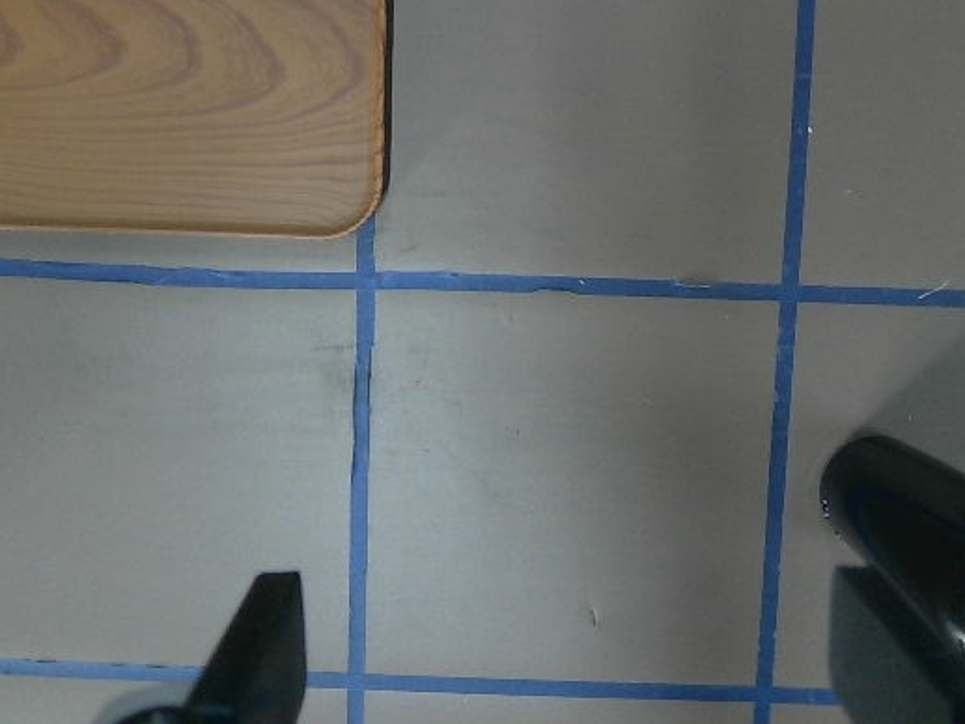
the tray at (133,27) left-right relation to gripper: left
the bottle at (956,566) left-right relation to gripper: right
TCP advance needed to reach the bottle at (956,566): 19cm
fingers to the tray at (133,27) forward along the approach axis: 34cm
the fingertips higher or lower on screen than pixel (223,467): lower
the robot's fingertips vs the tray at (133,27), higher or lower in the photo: lower
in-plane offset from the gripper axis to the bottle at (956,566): 18cm to the right / 8cm down
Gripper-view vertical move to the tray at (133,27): up
